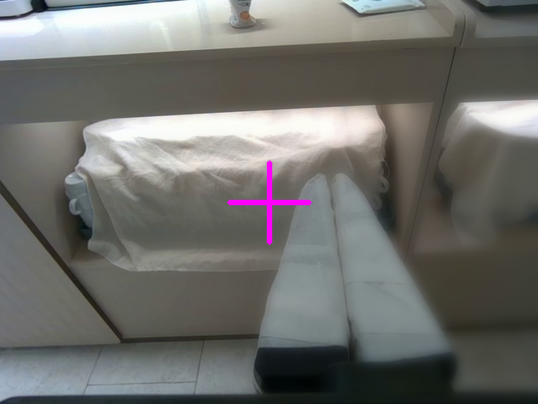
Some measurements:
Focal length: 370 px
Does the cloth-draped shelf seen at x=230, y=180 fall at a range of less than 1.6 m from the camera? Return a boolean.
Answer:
true
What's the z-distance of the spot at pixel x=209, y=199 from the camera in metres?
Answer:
The spot at pixel x=209, y=199 has a depth from the camera of 0.871 m.
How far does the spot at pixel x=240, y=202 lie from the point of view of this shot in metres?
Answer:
The distance between the lens and the spot at pixel x=240, y=202 is 0.861 m.
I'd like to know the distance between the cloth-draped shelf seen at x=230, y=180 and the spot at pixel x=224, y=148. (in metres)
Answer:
The 3D distance between the cloth-draped shelf seen at x=230, y=180 and the spot at pixel x=224, y=148 comes to 0.085 m.
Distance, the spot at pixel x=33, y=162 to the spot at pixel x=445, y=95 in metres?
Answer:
The vector from the spot at pixel x=33, y=162 to the spot at pixel x=445, y=95 has a length of 0.832 m.
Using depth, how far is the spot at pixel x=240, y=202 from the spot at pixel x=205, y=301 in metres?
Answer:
The Euclidean distance from the spot at pixel x=240, y=202 to the spot at pixel x=205, y=301 measures 0.323 m.
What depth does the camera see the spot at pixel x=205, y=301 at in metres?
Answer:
The estimated depth of the spot at pixel x=205, y=301 from the camera is 1.004 m.
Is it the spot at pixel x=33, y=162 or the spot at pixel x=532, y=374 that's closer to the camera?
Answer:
Comparing how far the spot at pixel x=33, y=162 and the spot at pixel x=532, y=374 are from the camera, the nearer is the spot at pixel x=33, y=162.
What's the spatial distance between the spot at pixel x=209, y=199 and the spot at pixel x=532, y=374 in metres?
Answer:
The real-world distance between the spot at pixel x=209, y=199 and the spot at pixel x=532, y=374 is approximately 1.042 m.
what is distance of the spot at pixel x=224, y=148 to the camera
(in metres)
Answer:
The spot at pixel x=224, y=148 sits 0.880 m from the camera.
